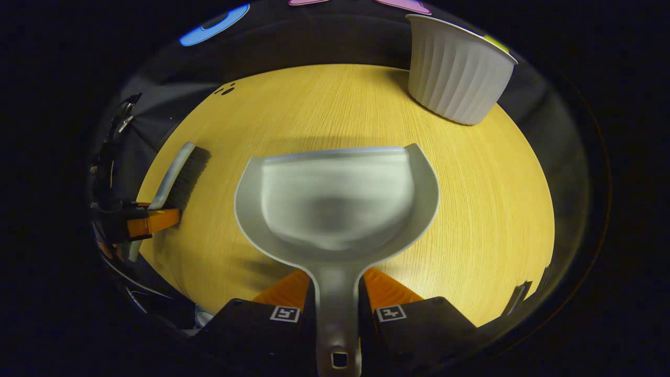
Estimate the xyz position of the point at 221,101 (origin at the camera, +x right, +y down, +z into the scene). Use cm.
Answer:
(-36.2, -32.8, 35.8)

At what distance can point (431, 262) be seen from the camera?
5.98 inches

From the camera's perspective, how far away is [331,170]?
186 mm

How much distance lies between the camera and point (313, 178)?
186mm

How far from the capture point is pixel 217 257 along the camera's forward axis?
17.0cm

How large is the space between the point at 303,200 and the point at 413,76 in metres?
0.326

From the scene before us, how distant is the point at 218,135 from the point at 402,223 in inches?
15.09

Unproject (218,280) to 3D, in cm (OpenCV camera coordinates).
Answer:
(-16.2, 13.7, 15.6)

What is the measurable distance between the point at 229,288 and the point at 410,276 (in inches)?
8.92

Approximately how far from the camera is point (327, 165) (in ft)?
0.614

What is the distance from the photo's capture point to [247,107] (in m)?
0.306

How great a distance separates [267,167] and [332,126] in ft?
0.420

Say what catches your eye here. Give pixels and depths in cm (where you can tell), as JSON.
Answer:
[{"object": "broom", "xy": [178, 175]}, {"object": "white ribbed garbage bin", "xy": [455, 73]}, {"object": "grey dustpan", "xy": [338, 199], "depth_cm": 17.7}]

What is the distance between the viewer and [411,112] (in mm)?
255

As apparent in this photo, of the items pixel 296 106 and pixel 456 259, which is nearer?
pixel 456 259

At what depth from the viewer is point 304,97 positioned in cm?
29.6

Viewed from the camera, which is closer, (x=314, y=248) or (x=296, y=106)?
(x=314, y=248)
